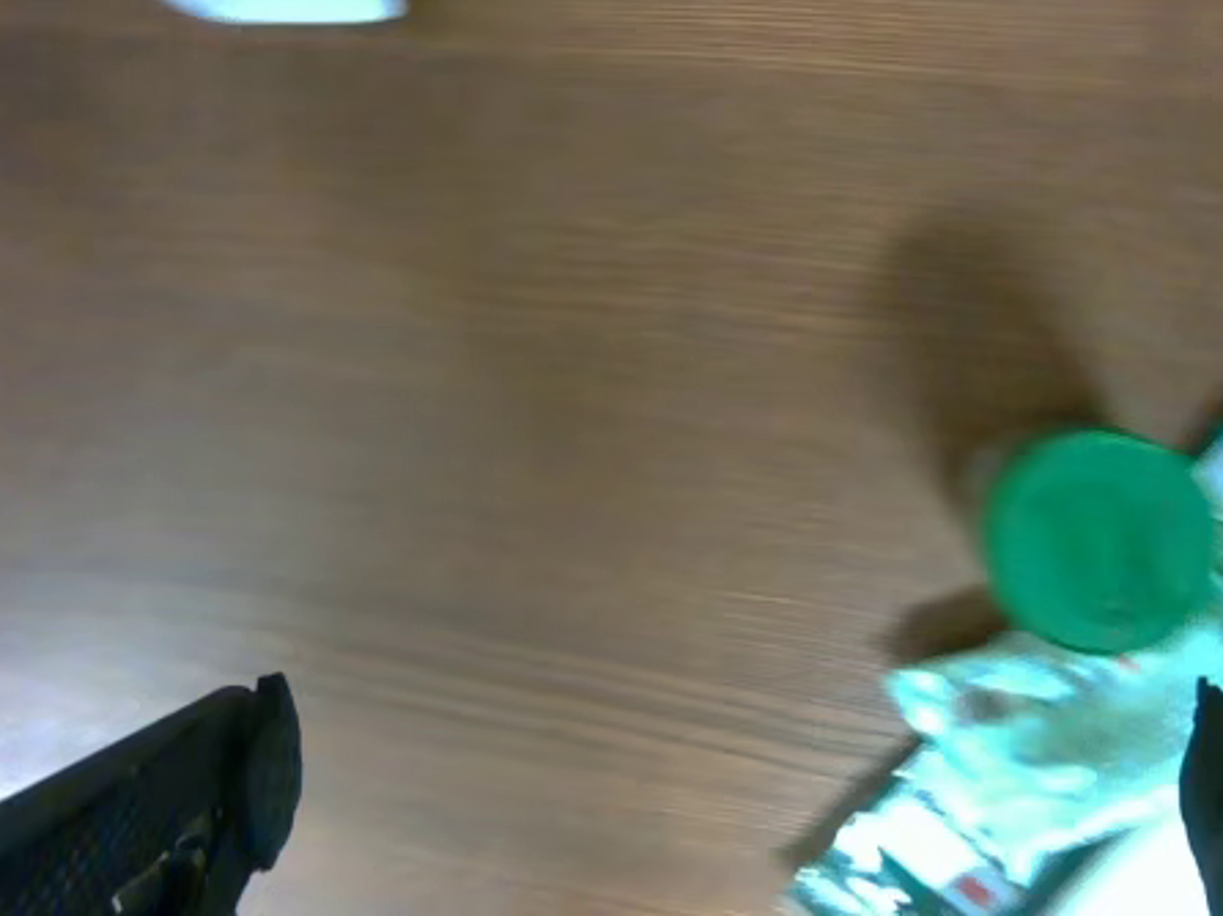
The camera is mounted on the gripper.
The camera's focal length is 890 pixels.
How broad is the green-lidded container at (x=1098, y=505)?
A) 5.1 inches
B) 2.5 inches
B) 2.5 inches
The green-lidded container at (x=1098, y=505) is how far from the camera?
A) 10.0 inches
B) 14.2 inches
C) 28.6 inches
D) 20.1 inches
A) 10.0 inches
